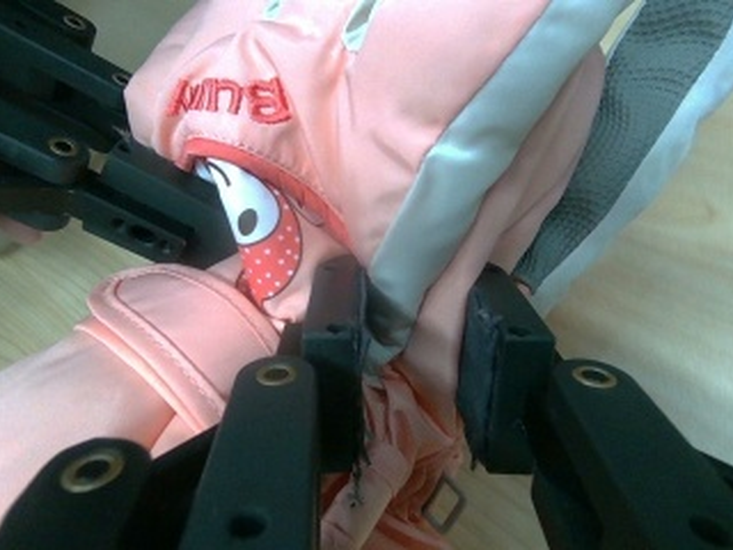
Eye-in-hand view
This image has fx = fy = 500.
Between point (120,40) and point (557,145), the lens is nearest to point (557,145).
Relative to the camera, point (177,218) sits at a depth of 0.11 m.
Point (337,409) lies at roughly 0.07 m from the camera.
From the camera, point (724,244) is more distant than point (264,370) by 0.10 m.
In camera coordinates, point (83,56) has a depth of 0.12 m.
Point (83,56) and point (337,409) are 0.11 m apart.
